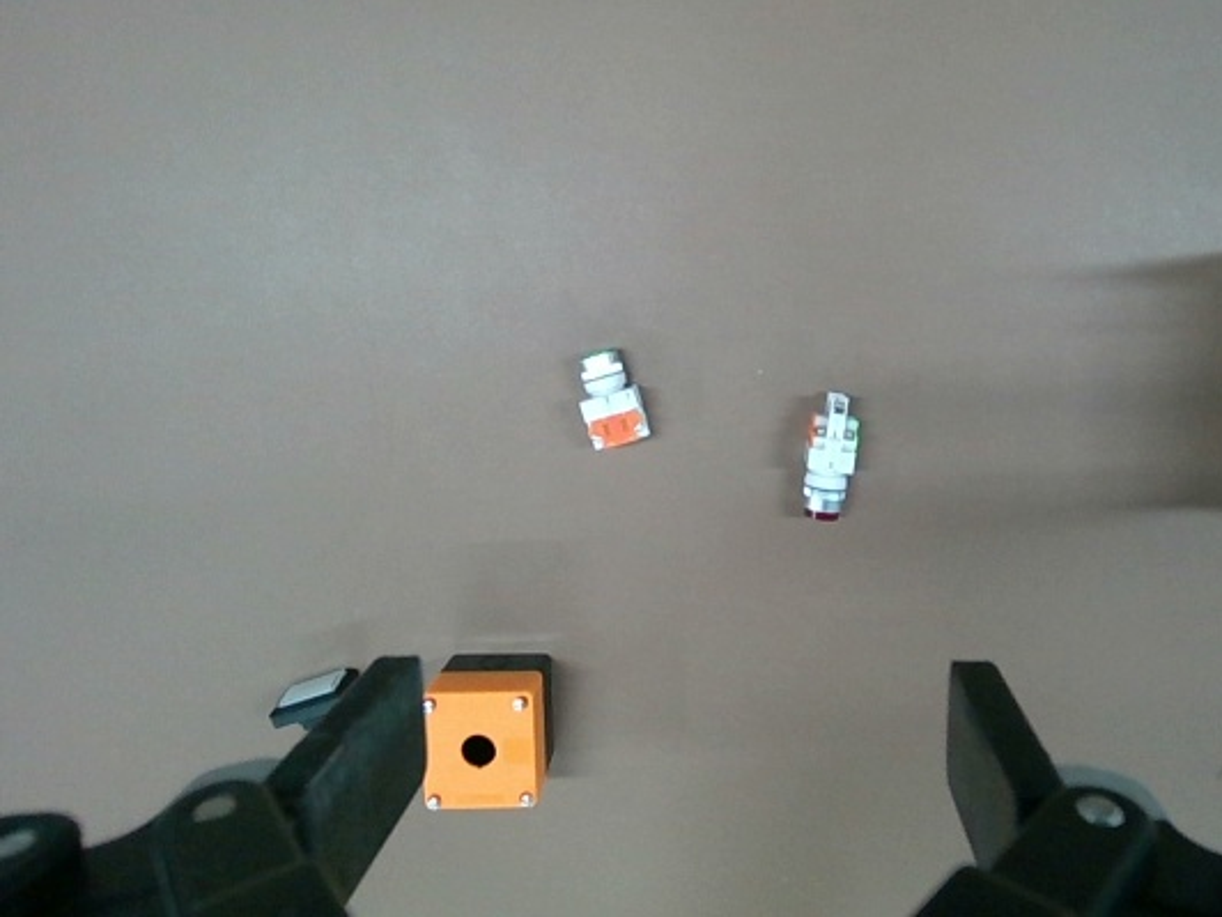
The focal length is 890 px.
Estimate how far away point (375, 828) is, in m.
0.13
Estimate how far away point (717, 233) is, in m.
0.60
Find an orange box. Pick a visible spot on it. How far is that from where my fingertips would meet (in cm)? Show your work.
Where the fingertips would meet: pixel (686, 712), depth ≈ 16.4 cm
Orange box: pixel (488, 709), depth ≈ 56.0 cm
Ahead = object depth − fingertip depth = 56.0 − 16.4 = 39.6 cm
Right of the fingertips ≈ -15.0 cm
Down from the fingertips ≈ 14.8 cm
Straight-line distance = √(ahead² + right² + down²) = √(39.6² + (-15.0)² + 14.8²) = 44.9 cm
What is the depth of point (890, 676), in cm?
62.9
